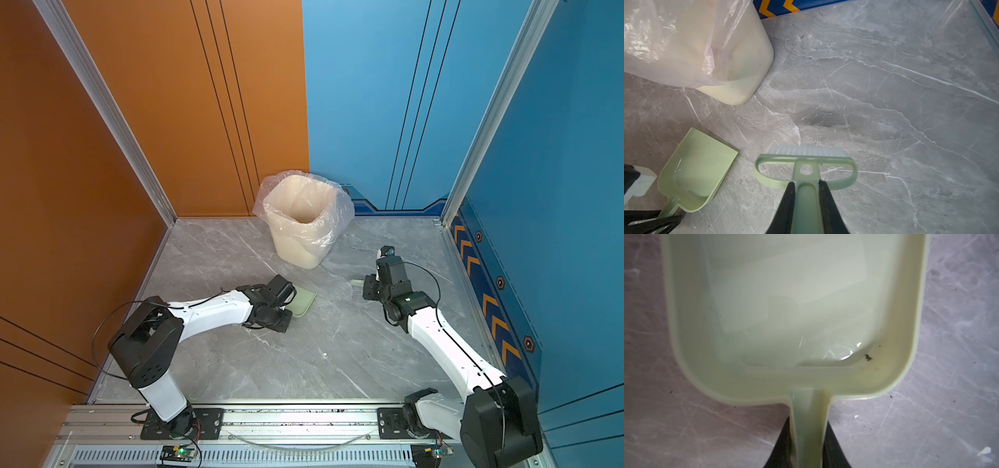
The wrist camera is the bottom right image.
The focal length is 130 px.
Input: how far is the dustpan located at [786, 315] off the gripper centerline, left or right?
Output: 12 millimeters left
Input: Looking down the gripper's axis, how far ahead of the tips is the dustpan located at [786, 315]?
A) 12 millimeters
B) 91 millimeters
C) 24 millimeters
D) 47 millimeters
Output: C) 24 millimeters
